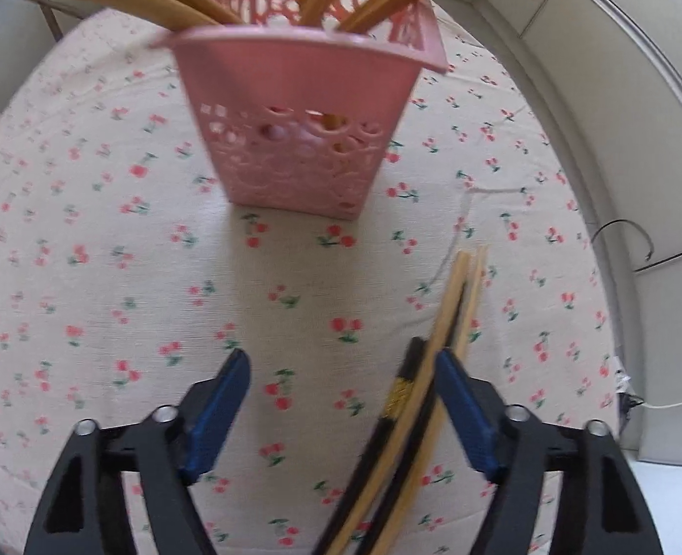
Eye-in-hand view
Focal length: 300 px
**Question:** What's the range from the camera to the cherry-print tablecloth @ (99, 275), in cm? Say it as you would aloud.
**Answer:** Thirteen centimetres

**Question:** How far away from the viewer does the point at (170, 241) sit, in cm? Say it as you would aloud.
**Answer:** Fourteen centimetres

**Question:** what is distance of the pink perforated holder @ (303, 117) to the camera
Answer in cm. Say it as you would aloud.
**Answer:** Eight centimetres

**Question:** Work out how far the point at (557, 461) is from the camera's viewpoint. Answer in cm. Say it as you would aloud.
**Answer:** Six centimetres

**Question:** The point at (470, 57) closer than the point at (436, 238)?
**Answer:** No

